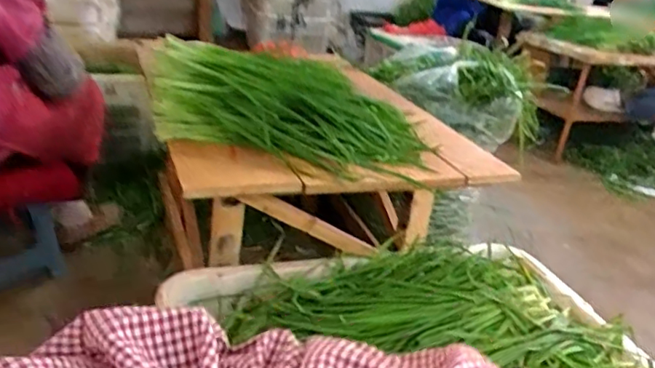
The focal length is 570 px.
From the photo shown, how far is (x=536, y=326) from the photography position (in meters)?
0.803

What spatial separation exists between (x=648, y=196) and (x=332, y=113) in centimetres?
178.8

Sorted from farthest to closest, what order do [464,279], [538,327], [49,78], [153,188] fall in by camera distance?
[153,188] → [49,78] → [464,279] → [538,327]

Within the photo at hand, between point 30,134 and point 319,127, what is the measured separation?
633 millimetres

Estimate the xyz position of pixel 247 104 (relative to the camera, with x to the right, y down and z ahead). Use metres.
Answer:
(-0.146, -0.145, 1.043)

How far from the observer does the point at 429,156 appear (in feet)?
3.502

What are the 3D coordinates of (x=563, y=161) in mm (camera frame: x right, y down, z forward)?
(1079, -101, 2622)

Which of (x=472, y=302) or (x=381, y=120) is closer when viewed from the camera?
(x=472, y=302)

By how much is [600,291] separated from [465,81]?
80.3cm

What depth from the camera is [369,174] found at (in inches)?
37.90

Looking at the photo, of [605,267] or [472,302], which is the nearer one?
[472,302]

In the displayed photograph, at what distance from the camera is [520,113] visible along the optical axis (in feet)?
5.097

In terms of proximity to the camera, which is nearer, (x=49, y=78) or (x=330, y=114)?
(x=330, y=114)

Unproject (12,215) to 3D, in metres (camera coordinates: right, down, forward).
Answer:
(-0.680, 0.068, 1.238)

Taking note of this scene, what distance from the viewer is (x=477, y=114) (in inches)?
59.03

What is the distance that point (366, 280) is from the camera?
988 millimetres

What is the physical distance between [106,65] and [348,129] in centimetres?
133.2

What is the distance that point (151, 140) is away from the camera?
6.403 feet

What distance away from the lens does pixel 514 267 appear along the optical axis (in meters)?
1.013

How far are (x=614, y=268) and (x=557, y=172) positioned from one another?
937 millimetres

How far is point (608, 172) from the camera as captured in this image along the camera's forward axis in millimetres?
2504

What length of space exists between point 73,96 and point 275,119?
51.8 centimetres

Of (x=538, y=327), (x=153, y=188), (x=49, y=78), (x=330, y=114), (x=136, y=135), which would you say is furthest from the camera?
(x=136, y=135)
